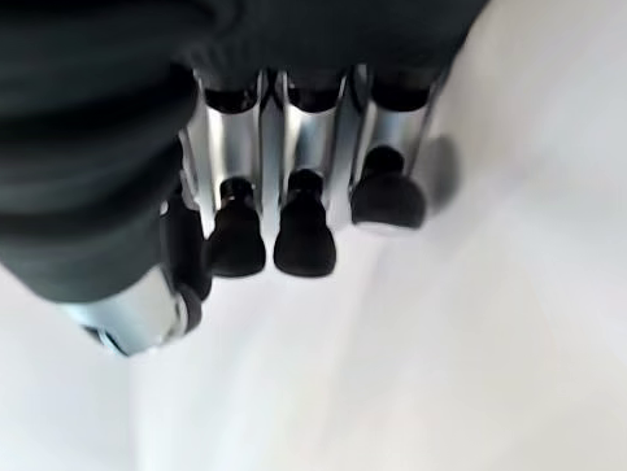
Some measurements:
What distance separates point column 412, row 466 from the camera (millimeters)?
119

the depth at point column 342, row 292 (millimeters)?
138

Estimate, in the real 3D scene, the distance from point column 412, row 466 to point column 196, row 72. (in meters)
0.117

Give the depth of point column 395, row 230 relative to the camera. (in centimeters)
9.4

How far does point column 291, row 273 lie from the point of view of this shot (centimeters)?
10.1

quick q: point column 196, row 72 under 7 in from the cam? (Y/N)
Y

